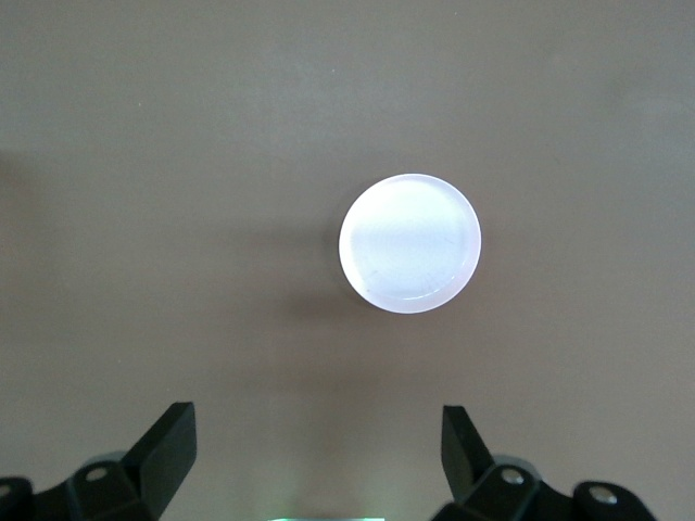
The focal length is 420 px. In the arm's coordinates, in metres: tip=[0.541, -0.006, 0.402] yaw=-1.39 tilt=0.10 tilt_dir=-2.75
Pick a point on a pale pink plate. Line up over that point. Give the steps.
Pale pink plate: at (411, 242)
Going straight down, the gripper lands at: (332, 242)
Offset right in the picture ≈ 0.104 m
Offset up in the picture ≈ -0.001 m
Picture right, in the arm's axes = (cos(yaw), sin(yaw)) = (cos(-1.39), sin(-1.39)) = (0.180, -0.984)
Picture up, in the arm's axes = (-sin(yaw), cos(yaw)) = (0.984, 0.180)
Move = offset right * picture right + offset up * picture up = 0.104 * (0.180, -0.984) + (-0.001) * (0.984, 0.180) = (0.018, -0.103) m
Goal = tip + move = (0.541, -0.006) + (0.018, -0.103) = (0.559, -0.109) m
Distance to move = sqrt(0.018^2 + (-0.103)^2) = 0.105 m
Lined up before moving (within 0.02 m)? 0.105 >= 0.02, so no
